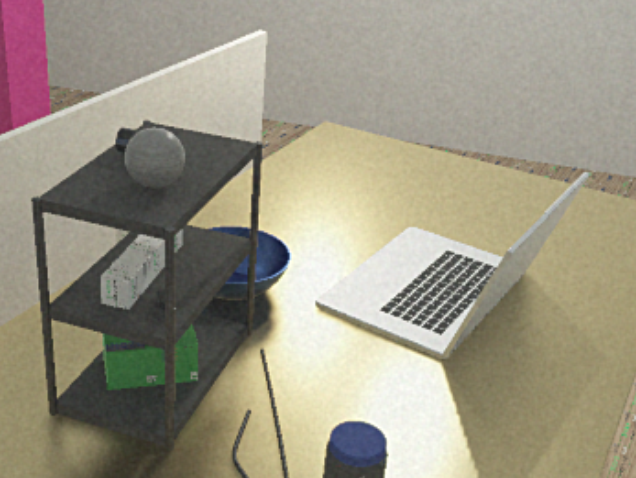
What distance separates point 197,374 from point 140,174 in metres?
0.333

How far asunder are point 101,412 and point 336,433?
1.081 ft

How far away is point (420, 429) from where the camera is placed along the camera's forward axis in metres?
1.214

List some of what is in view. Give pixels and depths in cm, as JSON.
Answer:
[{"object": "ball", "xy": [154, 158], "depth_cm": 102.7}, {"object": "laptop", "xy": [437, 284], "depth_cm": 153.5}, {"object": "box", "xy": [134, 270], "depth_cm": 111.5}]

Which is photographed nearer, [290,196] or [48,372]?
[48,372]

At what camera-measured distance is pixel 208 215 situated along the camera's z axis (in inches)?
67.85

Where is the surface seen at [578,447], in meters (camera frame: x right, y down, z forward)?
(0.352, 0.283, 1.210)

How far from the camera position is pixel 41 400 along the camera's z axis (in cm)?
119.7

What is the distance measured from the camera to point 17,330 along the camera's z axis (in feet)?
4.375

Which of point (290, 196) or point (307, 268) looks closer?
point (307, 268)

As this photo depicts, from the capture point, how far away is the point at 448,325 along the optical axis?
142.6cm

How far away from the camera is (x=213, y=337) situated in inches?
52.51

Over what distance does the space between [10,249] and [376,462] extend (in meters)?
0.879

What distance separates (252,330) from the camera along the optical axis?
1373 mm

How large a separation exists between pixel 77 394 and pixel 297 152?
98.2 centimetres

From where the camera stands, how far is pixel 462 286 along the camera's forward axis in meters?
1.536

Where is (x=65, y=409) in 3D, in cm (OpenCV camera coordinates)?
(-34.0, 22.9, 116.7)
